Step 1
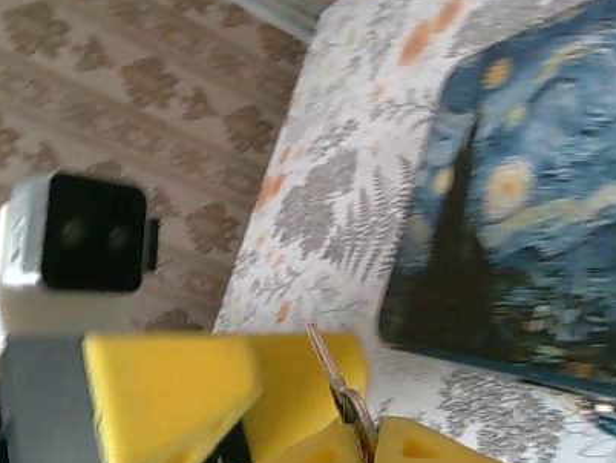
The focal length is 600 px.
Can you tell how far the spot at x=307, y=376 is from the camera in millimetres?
The estimated depth of the spot at x=307, y=376 from the camera is 197 millimeters.
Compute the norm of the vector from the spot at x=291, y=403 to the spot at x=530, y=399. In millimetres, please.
The segment joining the spot at x=291, y=403 and the spot at x=530, y=399 has a length of 115 millimeters.
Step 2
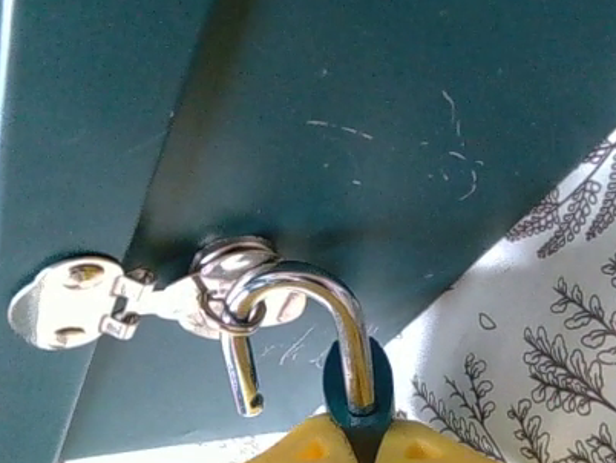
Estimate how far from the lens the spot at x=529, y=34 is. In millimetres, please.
Measured from the camera, the spot at x=529, y=34 is 61 millimeters away.
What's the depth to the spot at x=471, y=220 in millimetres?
From the viewpoint of this photo, the spot at x=471, y=220 is 91 millimeters away.
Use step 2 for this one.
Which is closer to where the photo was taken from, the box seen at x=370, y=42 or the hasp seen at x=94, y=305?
Of the box seen at x=370, y=42 and the hasp seen at x=94, y=305, nearest the camera position is the box.
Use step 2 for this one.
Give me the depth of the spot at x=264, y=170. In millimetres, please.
Judging by eye, the spot at x=264, y=170 is 70 millimeters from the camera.
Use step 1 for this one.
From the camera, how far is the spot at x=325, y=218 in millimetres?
The spot at x=325, y=218 has a depth from the camera of 518 millimeters.
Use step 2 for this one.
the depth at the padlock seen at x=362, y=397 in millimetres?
The padlock seen at x=362, y=397 lies at roughly 88 millimeters from the camera.
